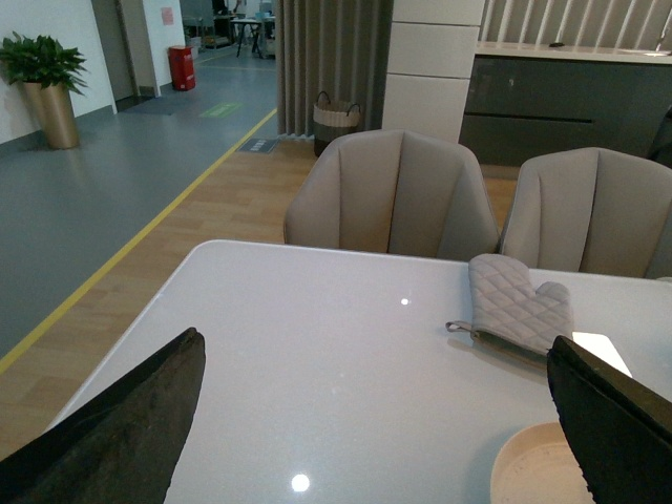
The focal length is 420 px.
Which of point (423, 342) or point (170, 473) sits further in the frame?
point (423, 342)

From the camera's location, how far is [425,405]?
0.502 m

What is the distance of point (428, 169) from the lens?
885 mm

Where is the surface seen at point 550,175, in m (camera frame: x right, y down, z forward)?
(0.454, -0.173, 0.878)

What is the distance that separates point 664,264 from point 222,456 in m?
0.946

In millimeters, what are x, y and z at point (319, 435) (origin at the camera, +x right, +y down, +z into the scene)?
(-17, 196, 462)

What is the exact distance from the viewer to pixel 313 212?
2.884ft

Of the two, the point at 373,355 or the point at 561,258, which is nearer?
the point at 373,355

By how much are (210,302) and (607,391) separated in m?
0.650

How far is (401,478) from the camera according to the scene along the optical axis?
42.1cm

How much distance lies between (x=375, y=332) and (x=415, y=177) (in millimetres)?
407

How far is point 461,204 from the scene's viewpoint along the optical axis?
88.2 centimetres

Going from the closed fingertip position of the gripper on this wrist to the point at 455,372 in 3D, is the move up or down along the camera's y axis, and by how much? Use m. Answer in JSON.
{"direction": "down", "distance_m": 0.129}

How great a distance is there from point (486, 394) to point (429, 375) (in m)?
0.072

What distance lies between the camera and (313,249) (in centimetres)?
85.5

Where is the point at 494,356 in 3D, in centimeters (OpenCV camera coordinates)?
(21.9, 13.7, 57.7)

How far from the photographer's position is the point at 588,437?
0.085m

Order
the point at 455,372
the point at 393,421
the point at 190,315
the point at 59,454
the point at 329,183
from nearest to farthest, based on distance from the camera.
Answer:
the point at 59,454 → the point at 393,421 → the point at 455,372 → the point at 190,315 → the point at 329,183

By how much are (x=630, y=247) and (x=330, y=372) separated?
2.468 feet

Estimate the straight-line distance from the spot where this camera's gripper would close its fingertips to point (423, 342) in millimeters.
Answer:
521

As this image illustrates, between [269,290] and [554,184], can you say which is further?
[554,184]

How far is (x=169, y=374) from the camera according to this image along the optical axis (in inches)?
3.22

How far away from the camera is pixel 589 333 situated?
62.4cm

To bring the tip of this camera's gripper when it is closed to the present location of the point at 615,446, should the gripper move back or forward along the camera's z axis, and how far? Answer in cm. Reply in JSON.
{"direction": "back", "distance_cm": 2.4}

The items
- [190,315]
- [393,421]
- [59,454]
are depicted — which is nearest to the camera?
[59,454]

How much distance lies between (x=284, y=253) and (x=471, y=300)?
0.367m

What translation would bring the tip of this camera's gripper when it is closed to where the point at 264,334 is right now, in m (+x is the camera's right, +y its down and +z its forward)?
(-0.113, 0.090, 0.510)
